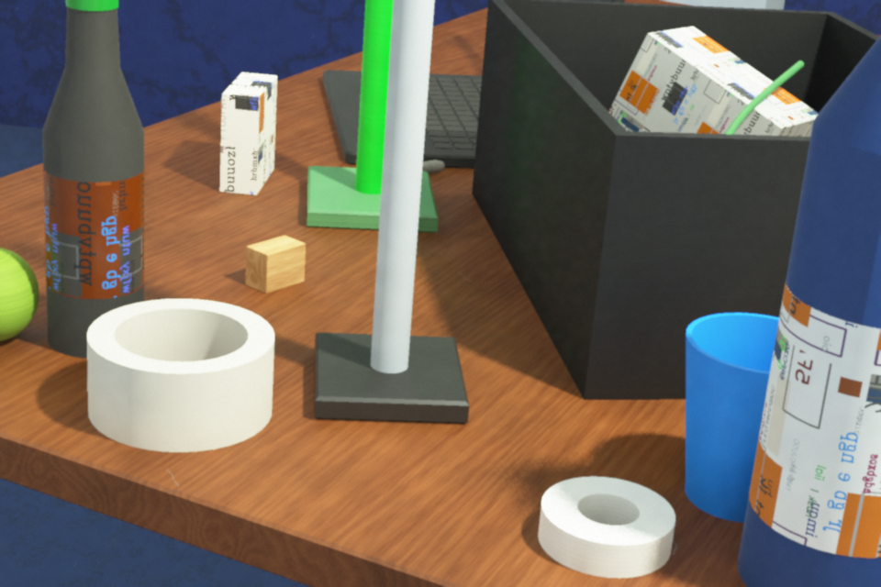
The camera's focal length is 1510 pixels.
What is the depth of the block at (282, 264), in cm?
109.3
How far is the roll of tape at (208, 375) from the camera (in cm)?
83.3
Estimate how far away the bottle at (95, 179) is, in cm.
89.1
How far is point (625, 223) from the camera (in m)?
0.89
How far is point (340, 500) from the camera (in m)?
0.80
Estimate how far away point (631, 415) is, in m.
0.92
